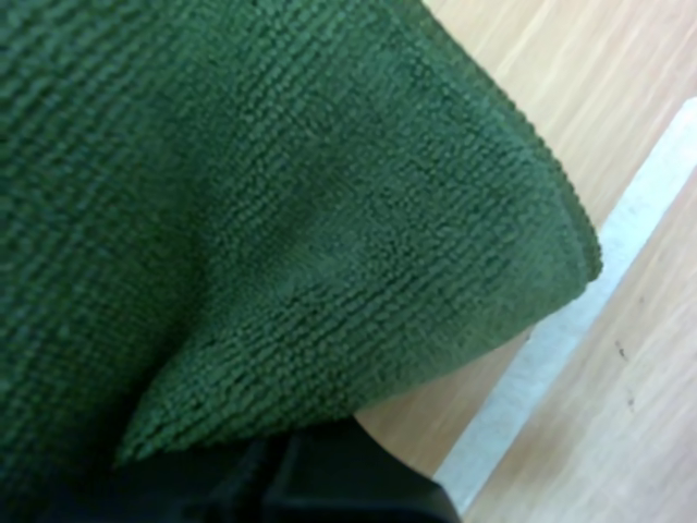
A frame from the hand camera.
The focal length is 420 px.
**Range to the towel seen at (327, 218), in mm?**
79 mm

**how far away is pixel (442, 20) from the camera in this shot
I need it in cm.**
13.5 cm

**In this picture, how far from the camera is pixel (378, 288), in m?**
0.075 m

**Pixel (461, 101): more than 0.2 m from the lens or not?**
No

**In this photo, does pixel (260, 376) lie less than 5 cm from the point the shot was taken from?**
No

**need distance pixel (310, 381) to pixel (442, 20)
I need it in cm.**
12.3 cm

